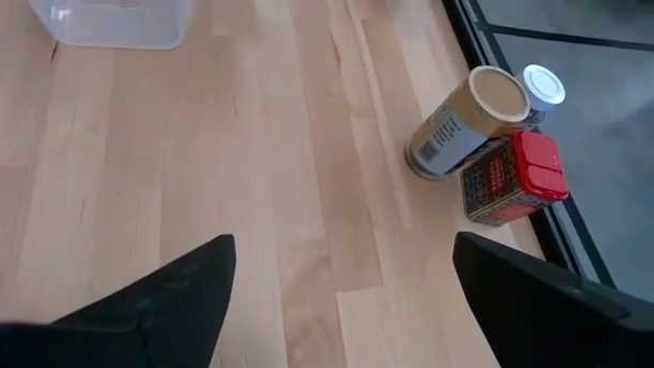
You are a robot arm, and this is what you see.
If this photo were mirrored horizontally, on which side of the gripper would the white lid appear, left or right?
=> left
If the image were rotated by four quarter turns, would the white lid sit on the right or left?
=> right
